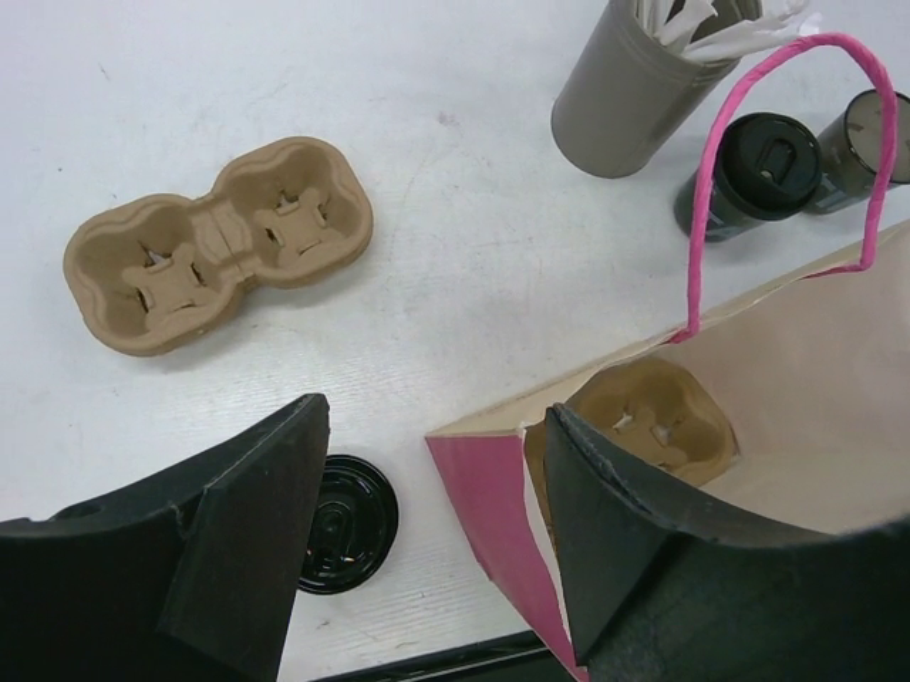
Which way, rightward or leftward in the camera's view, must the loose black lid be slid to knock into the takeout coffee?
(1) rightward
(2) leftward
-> (1)
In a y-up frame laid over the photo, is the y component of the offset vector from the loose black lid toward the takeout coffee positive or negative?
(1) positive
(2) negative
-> (1)
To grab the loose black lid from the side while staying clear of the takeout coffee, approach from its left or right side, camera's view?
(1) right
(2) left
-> (2)
